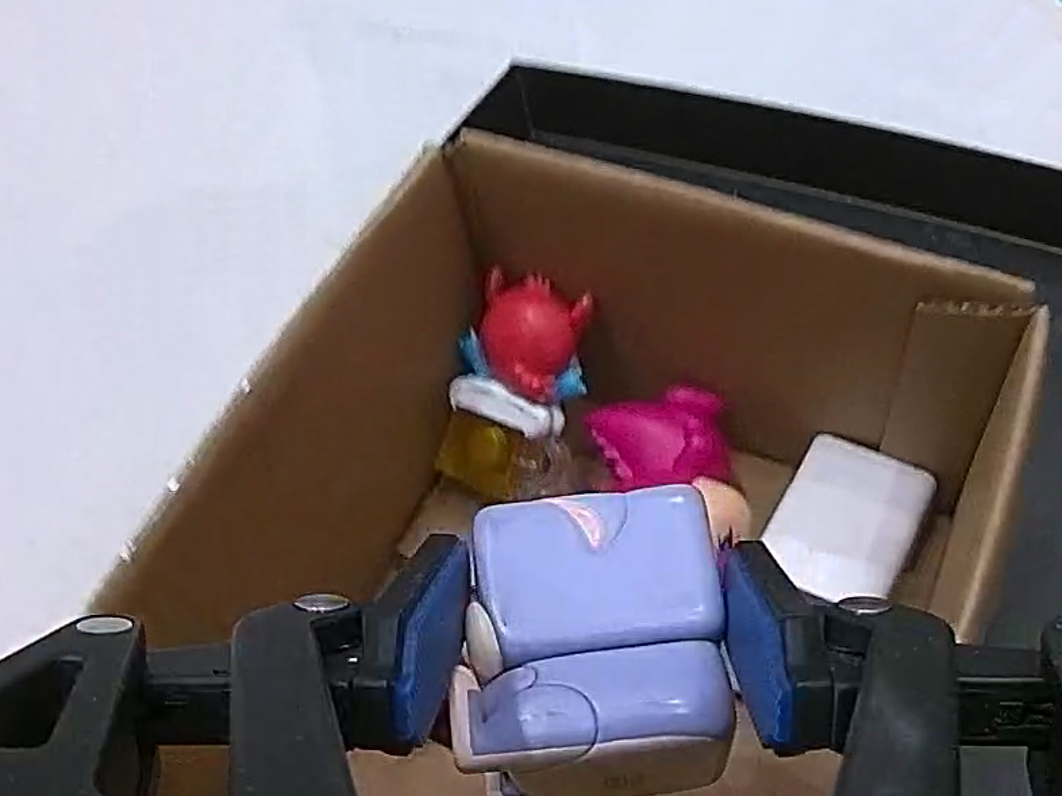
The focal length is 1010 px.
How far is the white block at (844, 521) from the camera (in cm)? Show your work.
True size ≈ 3.6 cm
Edges: (782, 496), (912, 550)
Size in pixels = √((912 − 782)² + (550 − 496)²) = 141 px
Distance = focal length × true size / size in pixels = 1010 × 3.6 / 141 = 25.8 cm
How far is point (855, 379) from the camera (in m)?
0.24
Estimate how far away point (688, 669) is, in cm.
12.7
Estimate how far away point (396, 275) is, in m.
0.24
